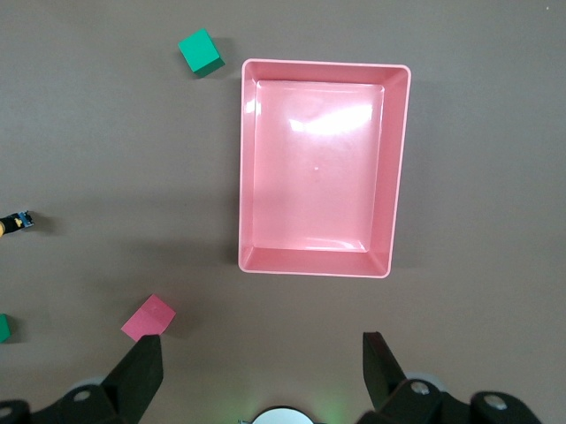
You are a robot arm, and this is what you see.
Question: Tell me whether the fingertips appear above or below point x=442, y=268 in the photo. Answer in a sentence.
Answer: In the photo, the fingertips are below point x=442, y=268.

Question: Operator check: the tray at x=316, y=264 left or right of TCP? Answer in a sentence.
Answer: To bring the tool in line with the tray at x=316, y=264, nudge it right.

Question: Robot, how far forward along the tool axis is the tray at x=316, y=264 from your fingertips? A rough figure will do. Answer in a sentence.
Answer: Ignoring sideways offset, the tray at x=316, y=264 is ahead of the fingertips along the tool axis by 41 cm.

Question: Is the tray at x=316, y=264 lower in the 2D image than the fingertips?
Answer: No.

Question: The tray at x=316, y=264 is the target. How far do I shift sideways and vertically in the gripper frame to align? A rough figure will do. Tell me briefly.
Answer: The gripper should go 7 cm right and 7 cm down.

